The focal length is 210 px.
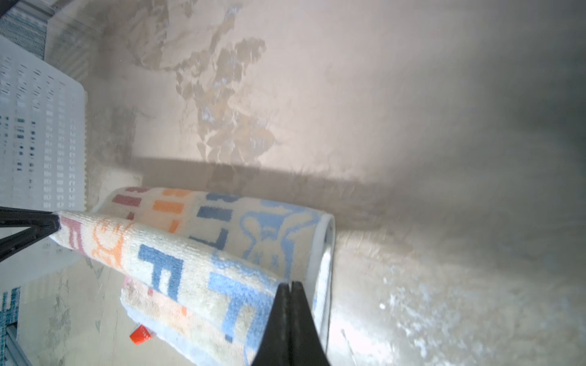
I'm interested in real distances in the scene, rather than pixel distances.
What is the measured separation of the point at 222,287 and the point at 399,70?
17.2cm

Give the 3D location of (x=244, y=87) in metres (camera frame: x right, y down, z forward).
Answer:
(-0.044, -0.085, 0.201)

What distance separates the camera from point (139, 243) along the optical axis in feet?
0.500

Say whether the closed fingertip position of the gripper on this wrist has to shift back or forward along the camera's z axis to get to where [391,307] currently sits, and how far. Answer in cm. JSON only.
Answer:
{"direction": "forward", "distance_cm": 4.2}

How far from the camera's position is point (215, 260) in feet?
0.404

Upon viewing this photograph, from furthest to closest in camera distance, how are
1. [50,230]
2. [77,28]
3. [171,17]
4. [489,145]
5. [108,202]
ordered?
[77,28] > [171,17] > [108,202] > [50,230] > [489,145]

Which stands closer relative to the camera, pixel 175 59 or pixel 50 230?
pixel 50 230

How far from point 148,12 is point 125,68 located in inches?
3.24

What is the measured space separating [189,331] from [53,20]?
70.5 centimetres

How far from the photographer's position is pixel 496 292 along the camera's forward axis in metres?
0.114

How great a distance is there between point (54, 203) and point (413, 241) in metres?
0.453

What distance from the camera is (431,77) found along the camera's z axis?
0.434 ft

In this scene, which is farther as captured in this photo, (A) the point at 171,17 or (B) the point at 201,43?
(A) the point at 171,17

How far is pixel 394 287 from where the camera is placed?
0.136 meters

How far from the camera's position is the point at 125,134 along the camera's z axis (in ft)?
0.978

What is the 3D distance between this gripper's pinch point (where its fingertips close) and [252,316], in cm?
2.6

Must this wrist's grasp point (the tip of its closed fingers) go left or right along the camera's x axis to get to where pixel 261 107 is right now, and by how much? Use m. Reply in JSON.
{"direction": "left", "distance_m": 0.025}

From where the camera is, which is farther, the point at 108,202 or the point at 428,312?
the point at 108,202

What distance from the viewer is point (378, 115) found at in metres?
0.146

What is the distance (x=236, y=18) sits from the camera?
0.692 feet

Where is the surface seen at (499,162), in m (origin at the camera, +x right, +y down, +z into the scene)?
(0.118, -0.009, 0.116)

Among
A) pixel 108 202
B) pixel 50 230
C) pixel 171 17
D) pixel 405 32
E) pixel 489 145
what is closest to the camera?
pixel 489 145

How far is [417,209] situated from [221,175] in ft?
0.564

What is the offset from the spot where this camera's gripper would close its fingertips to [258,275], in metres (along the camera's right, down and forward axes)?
(-0.016, -0.003, 0.016)

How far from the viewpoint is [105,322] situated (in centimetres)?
30.0

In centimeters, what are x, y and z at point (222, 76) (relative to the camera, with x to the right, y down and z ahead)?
(-7.0, -10.2, 21.6)

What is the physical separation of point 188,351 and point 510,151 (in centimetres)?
27.8
